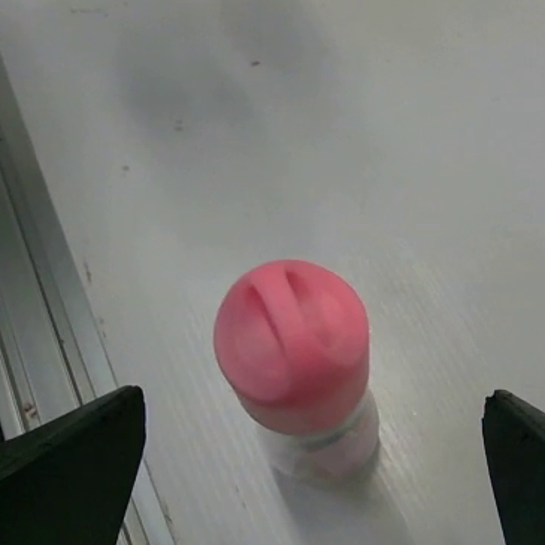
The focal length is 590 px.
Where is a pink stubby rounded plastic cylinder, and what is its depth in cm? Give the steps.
Position in the image: (293, 335)
Edge pixels: (226, 377), (367, 363)
Size in pixels = sqrt((367 - 226)^2 + (377 - 363)^2) = 142 px
Real size ≈ 3.6 cm
Depth = focal length * real size / size in pixels = 590 * 3.6 / 142 = 15.0 cm
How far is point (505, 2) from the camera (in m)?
0.367
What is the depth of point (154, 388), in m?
0.279
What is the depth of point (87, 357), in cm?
29.0
